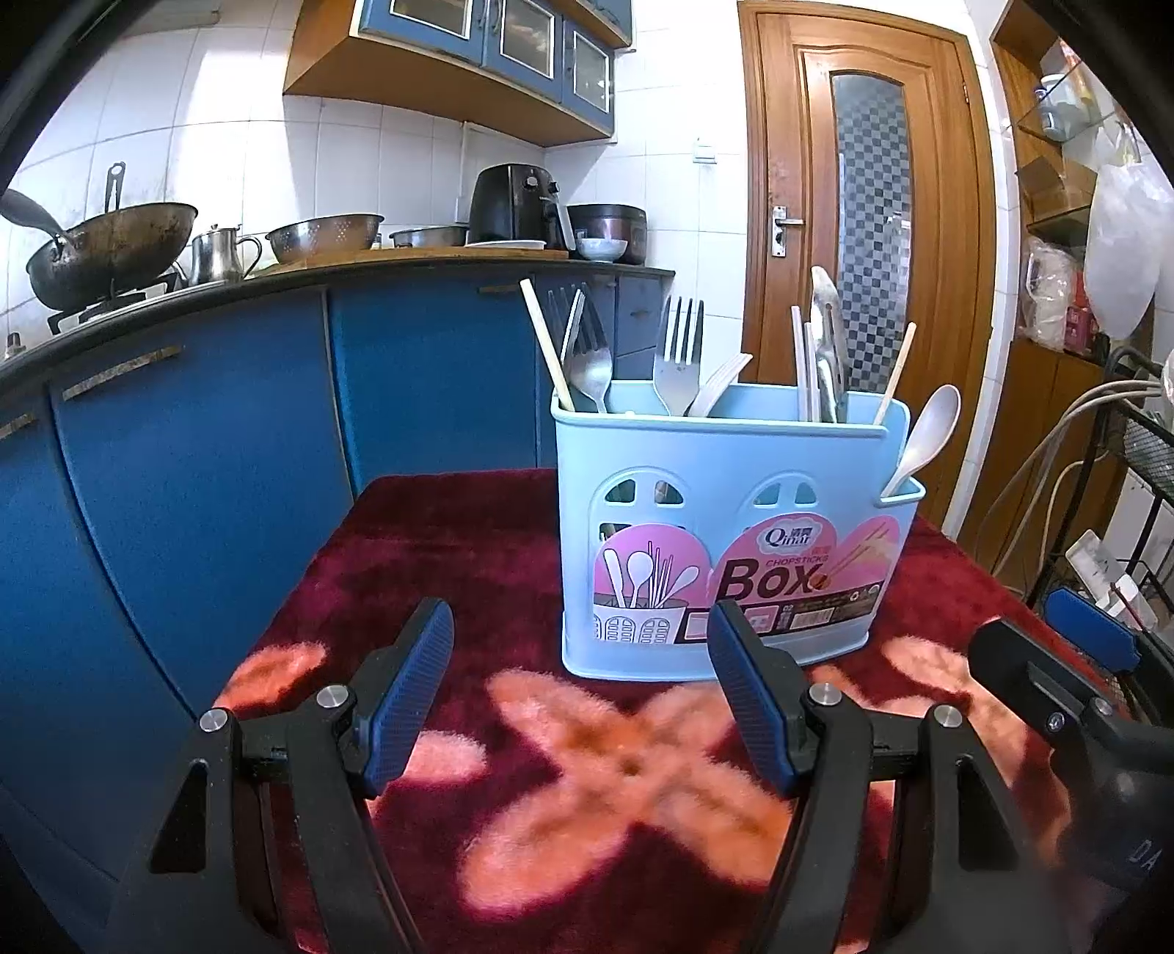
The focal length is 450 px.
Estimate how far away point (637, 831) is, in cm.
14.0
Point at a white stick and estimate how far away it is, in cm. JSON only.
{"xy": [899, 369], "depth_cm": 21.2}
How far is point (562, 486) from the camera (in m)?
0.188
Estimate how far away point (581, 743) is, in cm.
18.3
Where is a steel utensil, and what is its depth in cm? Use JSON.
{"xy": [679, 349], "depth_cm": 21.2}
